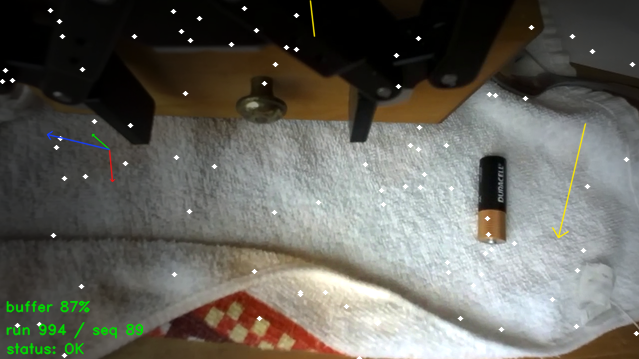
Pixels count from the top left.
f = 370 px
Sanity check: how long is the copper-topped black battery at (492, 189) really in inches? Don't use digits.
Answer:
two inches
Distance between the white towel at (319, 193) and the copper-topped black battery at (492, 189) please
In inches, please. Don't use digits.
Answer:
four inches
